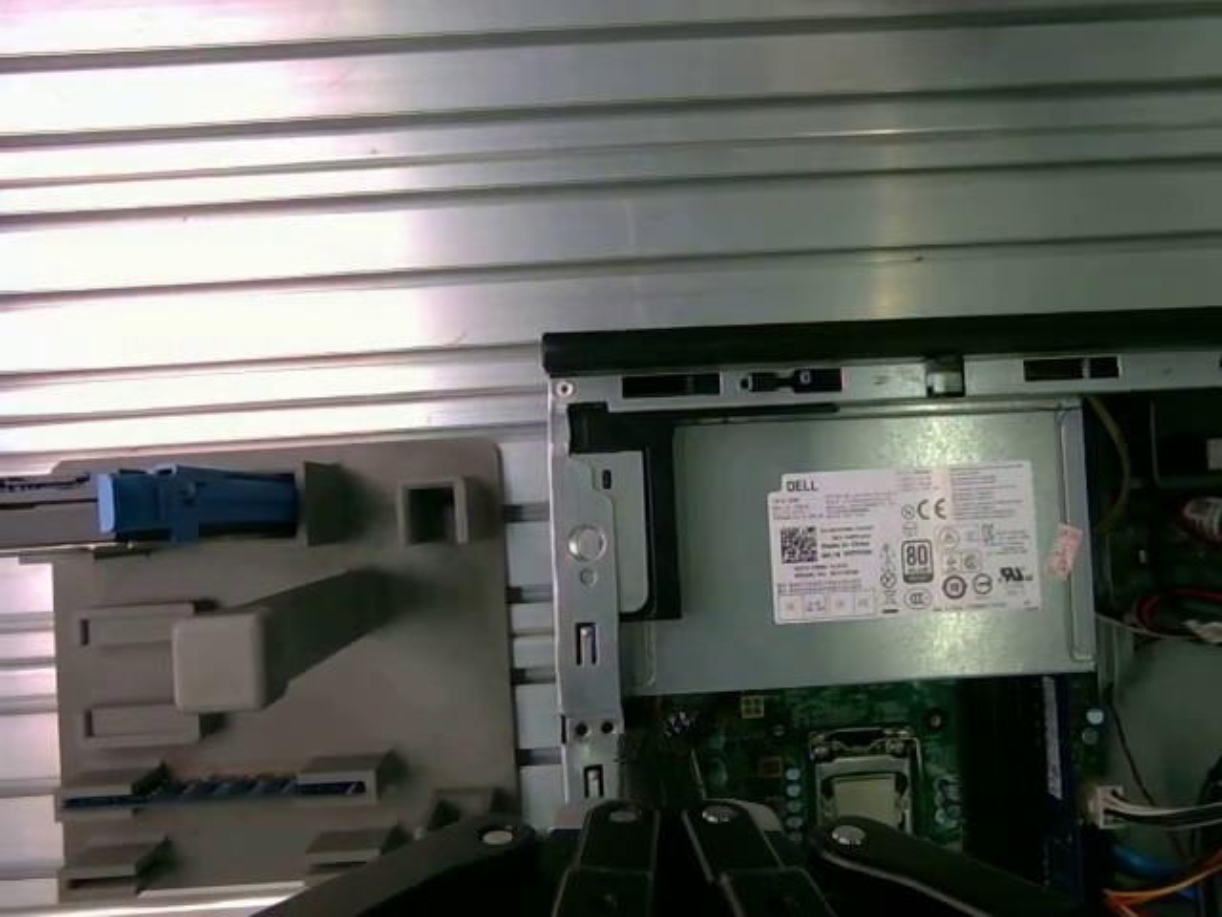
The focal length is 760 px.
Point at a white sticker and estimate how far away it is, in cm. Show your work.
Position in the image: (881, 543)
Edges: (772, 549), (1034, 535)
Size in pixels = sqrt((1034 - 772)^2 + (549 - 535)^2) = 262 px
Physical size: about 7.6 cm
Distance = focal length * physical size / size in pixels = 760 * 7.6 / 262 = 22.0 cm
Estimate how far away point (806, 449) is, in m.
0.215
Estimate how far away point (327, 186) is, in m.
0.375
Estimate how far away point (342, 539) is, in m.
0.363
